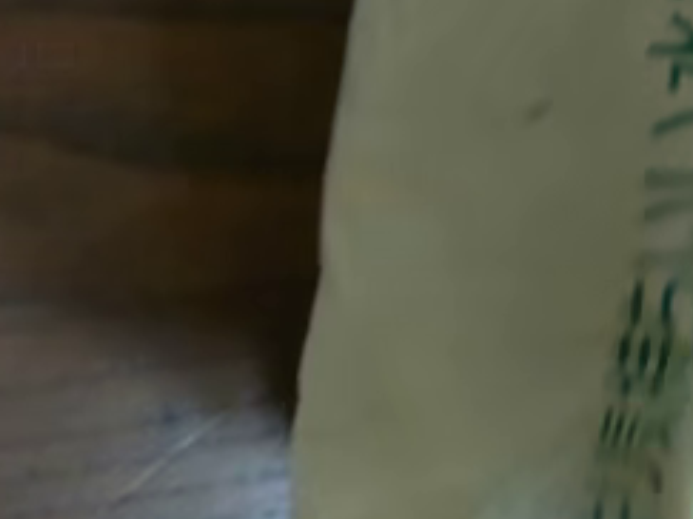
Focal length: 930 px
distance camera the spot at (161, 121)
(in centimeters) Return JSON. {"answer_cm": 11.4}
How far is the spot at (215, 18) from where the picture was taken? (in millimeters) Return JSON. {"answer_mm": 111}
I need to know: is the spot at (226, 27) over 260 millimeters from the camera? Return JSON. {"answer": false}
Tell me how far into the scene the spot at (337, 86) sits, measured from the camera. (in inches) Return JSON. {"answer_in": 4.4}
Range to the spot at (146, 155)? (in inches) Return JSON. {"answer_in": 4.5}
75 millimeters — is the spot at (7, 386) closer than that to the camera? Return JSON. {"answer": false}
